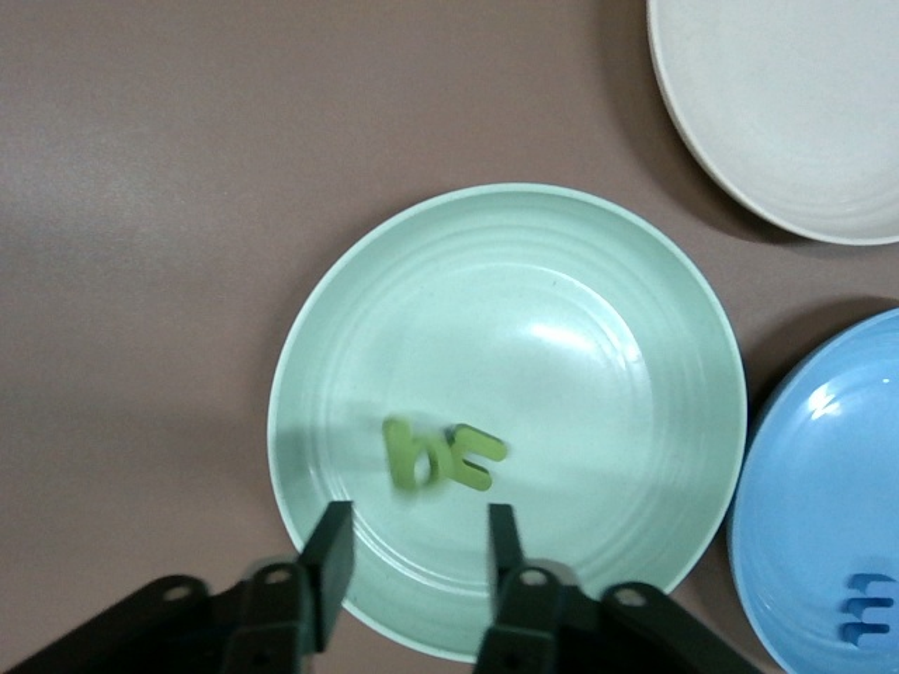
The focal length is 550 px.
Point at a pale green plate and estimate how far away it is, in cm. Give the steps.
Location: (528, 315)
Opposite edges: (275, 492), (731, 330)
Size in pixels = sqrt((731 - 275)**2 + (492 - 330)**2) = 484 px
Actual size ~ 19.5 cm
Depth = focal length * actual size / size in pixels = 550 * 19.5 / 484 = 22.2 cm
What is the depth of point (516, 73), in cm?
23.1
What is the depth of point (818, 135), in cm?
24.8
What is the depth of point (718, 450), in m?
0.237
